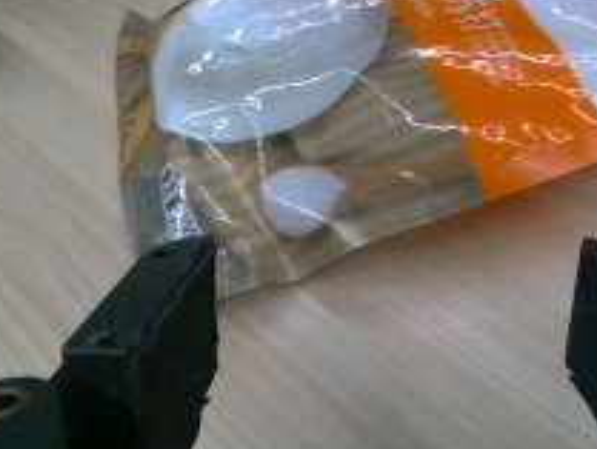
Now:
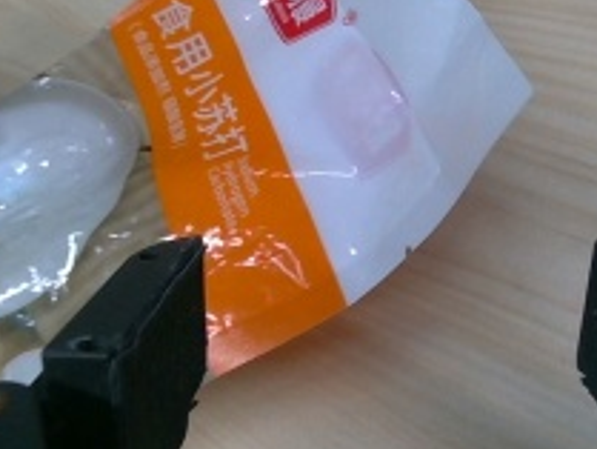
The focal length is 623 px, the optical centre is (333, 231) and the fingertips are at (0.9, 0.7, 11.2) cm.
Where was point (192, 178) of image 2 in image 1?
[452, 43]
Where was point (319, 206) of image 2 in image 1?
[585, 74]
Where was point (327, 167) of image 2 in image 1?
[591, 44]
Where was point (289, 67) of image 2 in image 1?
out of view
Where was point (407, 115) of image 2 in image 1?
out of view
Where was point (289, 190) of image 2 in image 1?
[553, 60]
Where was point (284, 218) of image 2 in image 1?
[548, 81]
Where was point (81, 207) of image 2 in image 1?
[341, 55]
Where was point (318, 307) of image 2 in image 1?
[590, 151]
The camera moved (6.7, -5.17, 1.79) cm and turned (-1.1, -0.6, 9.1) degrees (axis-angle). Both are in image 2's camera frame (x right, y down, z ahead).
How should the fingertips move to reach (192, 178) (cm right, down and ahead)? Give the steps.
In image 1: (452, 43)
Lens distortion: small
Without the rotation = (452, 43) rotated by (1.1, 0.6, -9.1) degrees = (427, 12)
Parallax in x = 427 − 192 = 235 px
Pixels from centre = 427 − 333 = 94 px
Depth = (focal length × move right − pixels from centre × move ahead) / parallax = (623 × 6.7 − 94 × 1.79) / 235 = (4174.1 − 168.26) / 235 = 4005.84 / 235 = 17.0 cm
Right of the camera = (x − centre x) × depth / focal length = (192 − 333) × 17.0 / 623 = -3.8 cm
Down from the camera = (y − centre y) × depth / focal length = (178 − 231) × 17.0 / 623 = -1.4 cm
From the fingertips = (right, down, depth) − fingertips = (-3.8, -1.4, 17.0) − (0.9, 0.7, 11.2) = (-4.7, -2.1, 5.8) cm
Would the fingertips close on that exact spot? no
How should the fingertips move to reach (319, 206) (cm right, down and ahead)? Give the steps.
In image 1: (585, 74)
Lens distortion: small
Without the rotation = (585, 74) rotated by (1.1, 0.6, -9.1) degrees = (565, 22)
Parallax in x = 565 − 319 = 246 px
Pixels from centre = 565 − 333 = 232 px
Depth = (focal length × move right − pixels from centre × move ahead) / parallax = (623 × 6.7 − 232 × 1.79) / 246 = (4174.1 − 415.28) / 246 = 3758.82 / 246 = 15.3 cm
Right of the camera = (x − centre x) × depth / focal length = (319 − 333) × 15.3 / 623 = -0.3 cm
Down from the camera = (y − centre y) × depth / focal length = (206 − 231) × 15.3 / 623 = -0.6 cm
From the fingertips = (right, down, depth) − fingertips = (-0.3, -0.6, 15.3) − (0.9, 0.7, 11.2) = (-1.2, -1.3, 4.1) cm
Would the fingertips close on that exact spot? no
